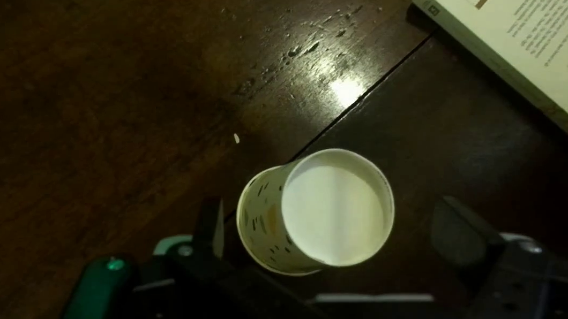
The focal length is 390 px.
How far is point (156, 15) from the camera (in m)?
0.353
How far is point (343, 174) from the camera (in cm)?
20.5
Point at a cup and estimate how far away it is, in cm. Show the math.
Position in the image: (315, 213)
Endpoints: (297, 160), (333, 266)
Apparent span = sqrt((333 - 297)^2 + (266 - 160)^2) = 112 px
Physical span ≈ 5.5 cm
Distance = focal length * physical span / apparent span = 390 * 5.5 / 112 = 19.2 cm
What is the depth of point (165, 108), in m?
0.327
